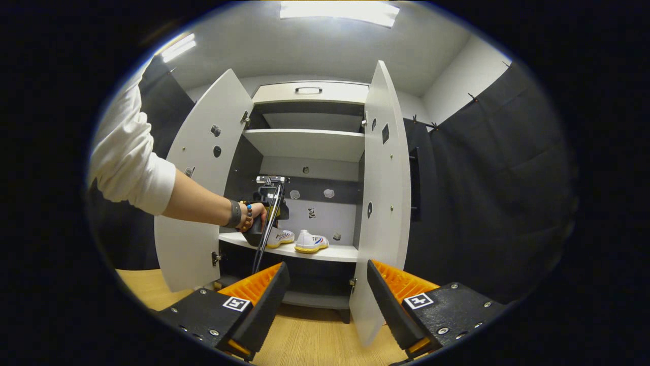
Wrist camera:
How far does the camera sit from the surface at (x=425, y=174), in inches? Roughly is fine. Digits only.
39

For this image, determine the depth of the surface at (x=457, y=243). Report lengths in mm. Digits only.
672

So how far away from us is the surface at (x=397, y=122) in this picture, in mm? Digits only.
248

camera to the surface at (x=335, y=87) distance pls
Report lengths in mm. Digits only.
603

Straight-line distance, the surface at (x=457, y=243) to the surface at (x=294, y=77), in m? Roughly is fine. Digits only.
2.91

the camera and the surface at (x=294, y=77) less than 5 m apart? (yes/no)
Yes

